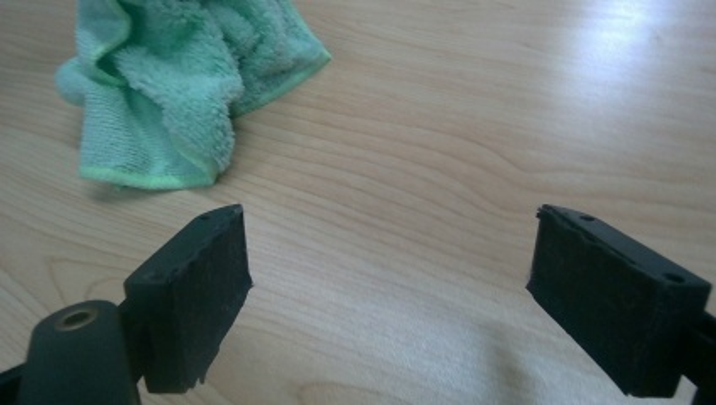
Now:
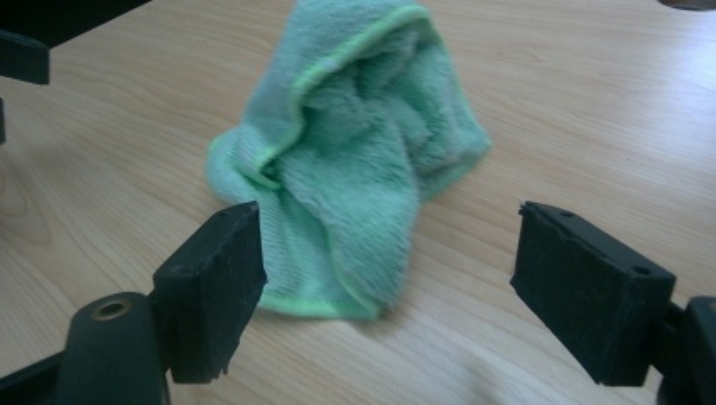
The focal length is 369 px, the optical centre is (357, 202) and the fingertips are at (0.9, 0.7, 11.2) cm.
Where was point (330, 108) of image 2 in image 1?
[146, 3]
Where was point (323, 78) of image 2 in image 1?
out of view
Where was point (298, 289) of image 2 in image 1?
[147, 167]
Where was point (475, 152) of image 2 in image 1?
[310, 59]
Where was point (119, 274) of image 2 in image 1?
out of view
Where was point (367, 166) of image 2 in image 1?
[195, 61]
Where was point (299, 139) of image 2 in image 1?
[130, 36]
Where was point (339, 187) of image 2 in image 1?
[171, 78]
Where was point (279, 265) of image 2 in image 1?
[125, 145]
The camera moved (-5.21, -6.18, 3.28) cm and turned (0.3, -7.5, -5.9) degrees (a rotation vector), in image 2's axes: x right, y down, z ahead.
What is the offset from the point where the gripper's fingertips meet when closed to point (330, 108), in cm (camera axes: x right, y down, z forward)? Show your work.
In image 1: (146, 3)
Lens distortion: small
Corrected for the turn = (146, 3) rotated by (-0.3, 7.5, 5.9) degrees = (226, 0)
Shift in y = 0 - 108 = -108 px
Pixels from centre = 0 - 202 = -202 px
Depth = (focal length * move down - pixels from centre * move ahead) / shift = (369 * (-6.18) - (-202) * 3.28) / (-108) = (-2280.42 - (-662.56)) / (-108) = -1617.86 / (-108) = 15.0 cm
Right of the camera = (x - centre x) * depth / focal length = (330 - 357) * 15.0 / 369 = -1.1 cm
Down from the camera = (y - centre y) * depth / focal length = (108 - 202) * 15.0 / 369 = -3.8 cm
Offset = (right, down, depth) - fingertips = (-1.1, -3.8, 15.0) - (0.9, 0.7, 11.2) = (-2.0, -4.5, 3.8) cm
Is that point where the fingertips would close? no
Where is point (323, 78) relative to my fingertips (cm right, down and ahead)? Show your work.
In image 1: out of view, so can't triangulate
Estimated depth ~ 14.0 cm
Right of the camera = (x - centre x) * depth / focal length = (323 - 357) * 14.0 / 369 = -1.3 cm
Down from the camera = (y - centre y) * depth / focal length = (78 - 202) * 14.0 / 369 = -4.7 cm
Offset = (right, down, depth) - fingertips = (-1.3, -4.7, 14.0) - (0.9, 0.7, 11.2) = (-2.2, -5.4, 2.8) cm
Is that point where the fingertips would close? no
